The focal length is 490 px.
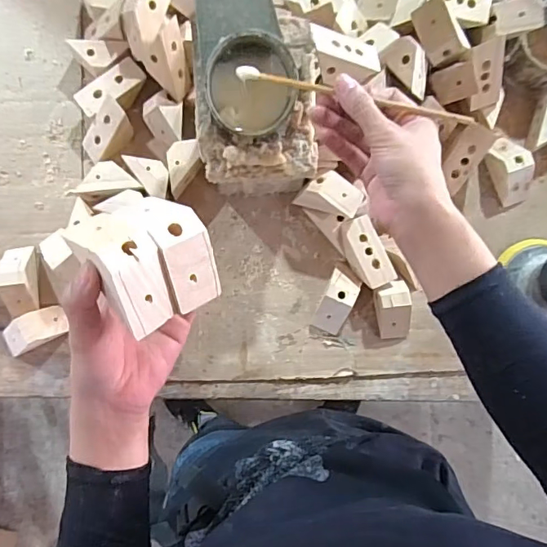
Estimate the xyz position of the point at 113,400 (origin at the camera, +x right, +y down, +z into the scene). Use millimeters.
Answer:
(-117, 93, 337)

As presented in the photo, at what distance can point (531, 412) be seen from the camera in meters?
0.36

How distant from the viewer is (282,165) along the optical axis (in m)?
0.50

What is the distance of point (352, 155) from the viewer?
447 mm

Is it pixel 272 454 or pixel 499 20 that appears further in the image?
pixel 499 20

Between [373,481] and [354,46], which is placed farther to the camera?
[354,46]

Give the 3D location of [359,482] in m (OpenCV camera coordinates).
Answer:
(0.066, 0.163, 0.365)

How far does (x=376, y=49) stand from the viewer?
1.841 feet

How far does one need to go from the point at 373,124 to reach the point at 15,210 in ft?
1.51

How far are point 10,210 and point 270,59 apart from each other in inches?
14.87

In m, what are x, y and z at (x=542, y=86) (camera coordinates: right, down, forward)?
(0.325, -0.222, 0.645)

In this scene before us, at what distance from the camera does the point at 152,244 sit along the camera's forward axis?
29.5 cm

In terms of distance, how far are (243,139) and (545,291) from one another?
37.1 centimetres

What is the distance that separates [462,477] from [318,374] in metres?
1.03

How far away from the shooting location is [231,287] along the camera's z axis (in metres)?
0.61

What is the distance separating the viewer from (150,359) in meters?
0.36

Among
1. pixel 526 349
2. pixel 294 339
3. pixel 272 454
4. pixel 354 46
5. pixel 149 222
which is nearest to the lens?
pixel 149 222

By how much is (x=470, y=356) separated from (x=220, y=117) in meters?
0.29

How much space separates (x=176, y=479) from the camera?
0.43 metres

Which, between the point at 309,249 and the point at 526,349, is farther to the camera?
the point at 309,249

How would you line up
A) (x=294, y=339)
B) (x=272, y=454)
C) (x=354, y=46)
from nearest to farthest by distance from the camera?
(x=272, y=454) < (x=354, y=46) < (x=294, y=339)

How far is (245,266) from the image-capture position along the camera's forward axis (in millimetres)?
617

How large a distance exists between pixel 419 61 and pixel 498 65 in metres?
0.09
